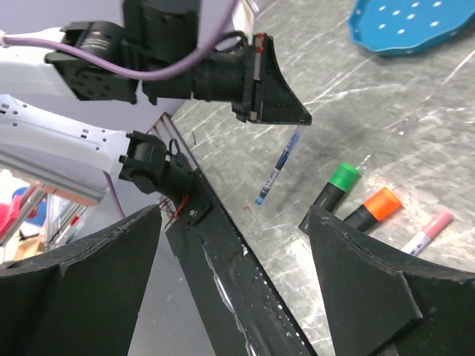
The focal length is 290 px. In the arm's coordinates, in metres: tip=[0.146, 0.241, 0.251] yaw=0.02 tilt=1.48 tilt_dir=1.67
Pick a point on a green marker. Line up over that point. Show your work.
Green marker: at (345, 176)
Going straight down, the gripper lands at: (378, 292)
Error right in the image ≈ -0.004 m
Error up in the image ≈ 0.139 m
Image right, in the arm's axes = (cos(yaw), sin(yaw)) = (cos(0.02), sin(0.02)) = (1.000, 0.020)
Image up, in the arm's axes = (-sin(yaw), cos(yaw)) = (-0.020, 1.000)
Move = error right * image right + error up * image up = -0.004 * (1.000, 0.020) + 0.139 * (-0.020, 1.000) = (-0.007, 0.139) m
Target = tip + move = (0.146, 0.241) + (-0.007, 0.139) = (0.139, 0.380) m
Distance to move = sqrt((-0.007)^2 + 0.139^2) = 0.139 m
Lined up before the move (within 0.02 m)? 0.139 >= 0.02, so no
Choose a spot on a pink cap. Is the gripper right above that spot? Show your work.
Pink cap: at (442, 219)
Going straight down, the gripper lands at: (378, 292)
Error right in the image ≈ 0.079 m
Error up in the image ≈ 0.059 m
Image right, in the arm's axes = (cos(yaw), sin(yaw)) = (cos(0.02), sin(0.02)) = (1.000, 0.020)
Image up, in the arm's axes = (-sin(yaw), cos(yaw)) = (-0.020, 1.000)
Move = error right * image right + error up * image up = 0.079 * (1.000, 0.020) + 0.059 * (-0.020, 1.000) = (0.078, 0.061) m
Target = tip + move = (0.146, 0.241) + (0.078, 0.061) = (0.224, 0.302) m
Distance to move = sqrt(0.078^2 + 0.061^2) = 0.099 m
Lined up (within 0.02 m)? 0.099 >= 0.02, so no
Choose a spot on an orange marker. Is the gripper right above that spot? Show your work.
Orange marker: at (383, 203)
Going straight down, the gripper lands at: (378, 292)
Error right in the image ≈ 0.031 m
Error up in the image ≈ 0.088 m
Image right, in the arm's axes = (cos(yaw), sin(yaw)) = (cos(0.02), sin(0.02)) = (1.000, 0.020)
Image up, in the arm's axes = (-sin(yaw), cos(yaw)) = (-0.020, 1.000)
Move = error right * image right + error up * image up = 0.031 * (1.000, 0.020) + 0.088 * (-0.020, 1.000) = (0.029, 0.089) m
Target = tip + move = (0.146, 0.241) + (0.029, 0.089) = (0.175, 0.330) m
Distance to move = sqrt(0.029^2 + 0.089^2) = 0.094 m
Lined up (within 0.02 m)? 0.094 >= 0.02, so no
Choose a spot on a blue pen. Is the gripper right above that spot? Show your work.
Blue pen: at (297, 133)
Going straight down, the gripper lands at: (378, 292)
Error right in the image ≈ -0.049 m
Error up in the image ≈ 0.214 m
Image right, in the arm's axes = (cos(yaw), sin(yaw)) = (cos(0.02), sin(0.02)) = (1.000, 0.020)
Image up, in the arm's axes = (-sin(yaw), cos(yaw)) = (-0.020, 1.000)
Move = error right * image right + error up * image up = -0.049 * (1.000, 0.020) + 0.214 * (-0.020, 1.000) = (-0.053, 0.213) m
Target = tip + move = (0.146, 0.241) + (-0.053, 0.213) = (0.093, 0.454) m
Distance to move = sqrt((-0.053)^2 + 0.213^2) = 0.219 m
Lined up (within 0.02 m)? 0.219 >= 0.02, so no
